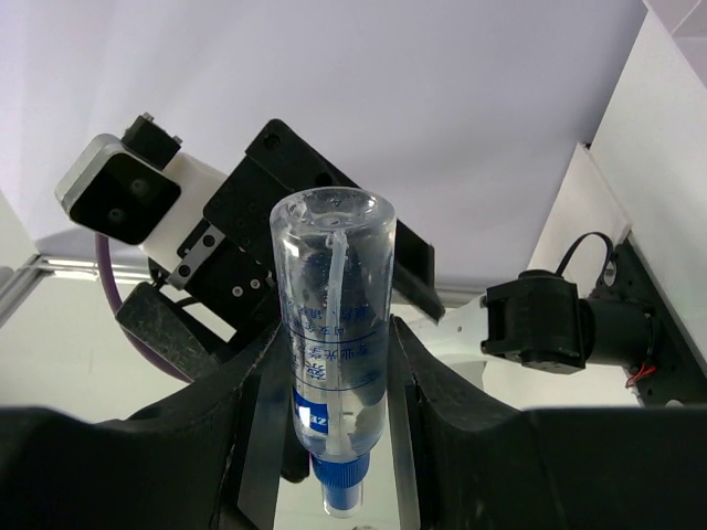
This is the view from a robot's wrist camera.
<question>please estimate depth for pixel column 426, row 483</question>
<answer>About 65 mm.</answer>
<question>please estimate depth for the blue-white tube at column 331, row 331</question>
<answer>About 115 mm.</answer>
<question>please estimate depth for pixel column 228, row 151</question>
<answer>About 644 mm.</answer>
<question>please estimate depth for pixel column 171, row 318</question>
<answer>About 193 mm.</answer>
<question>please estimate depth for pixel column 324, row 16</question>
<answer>About 512 mm.</answer>
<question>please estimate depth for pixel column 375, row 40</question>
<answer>About 527 mm.</answer>
